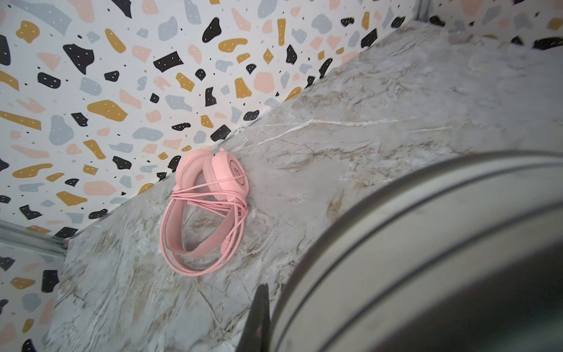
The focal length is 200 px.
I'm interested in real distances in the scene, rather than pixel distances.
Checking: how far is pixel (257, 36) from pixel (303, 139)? 24.5 cm
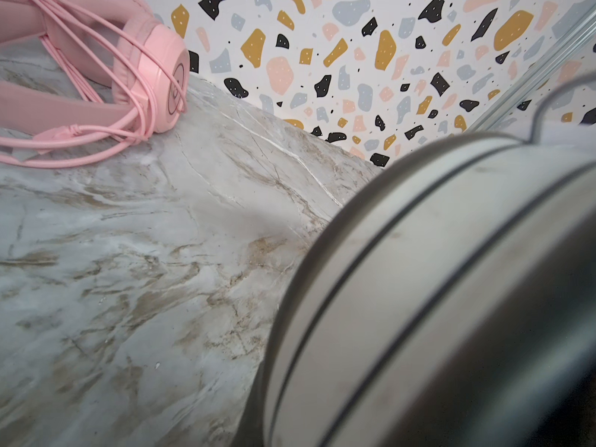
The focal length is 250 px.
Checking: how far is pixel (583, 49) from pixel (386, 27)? 41.2 cm
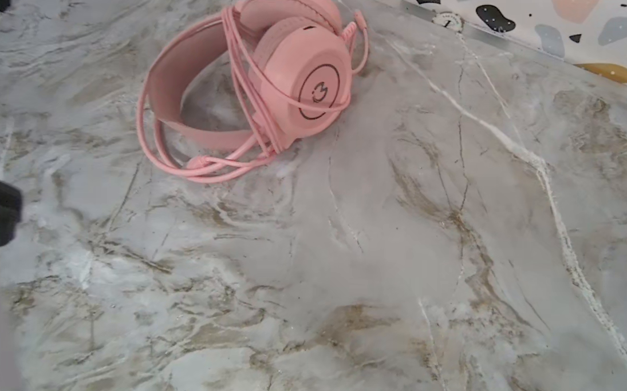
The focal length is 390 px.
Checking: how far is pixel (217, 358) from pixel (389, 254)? 16.5 cm
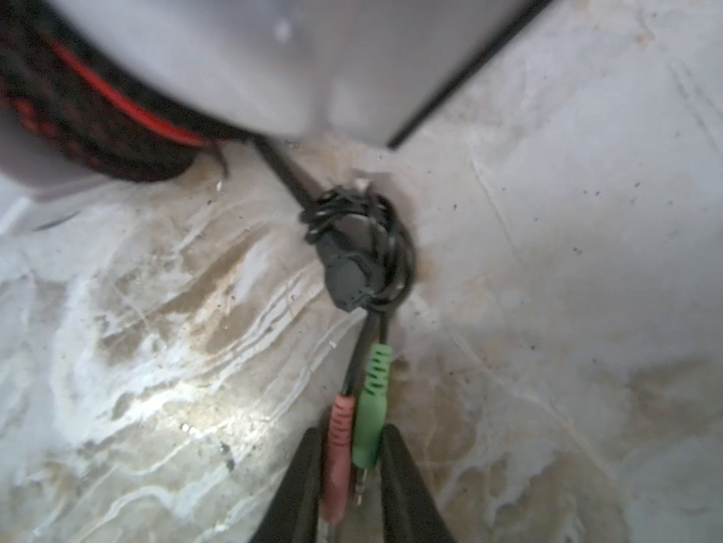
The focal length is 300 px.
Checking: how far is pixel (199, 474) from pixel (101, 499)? 3.4 cm
